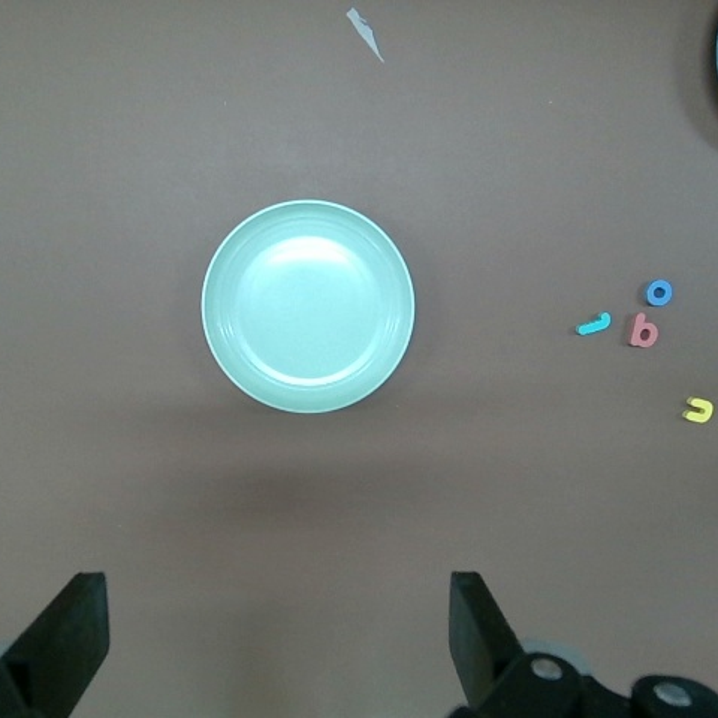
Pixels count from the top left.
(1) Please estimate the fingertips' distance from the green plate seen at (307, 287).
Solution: ~41 cm
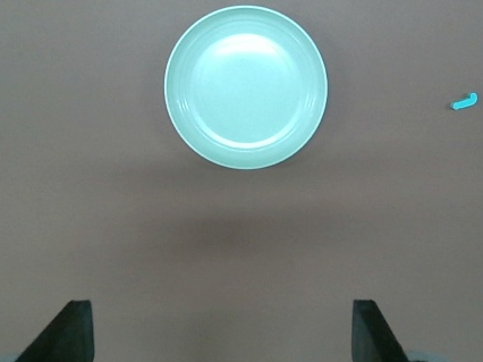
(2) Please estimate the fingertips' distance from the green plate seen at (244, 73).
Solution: ~41 cm
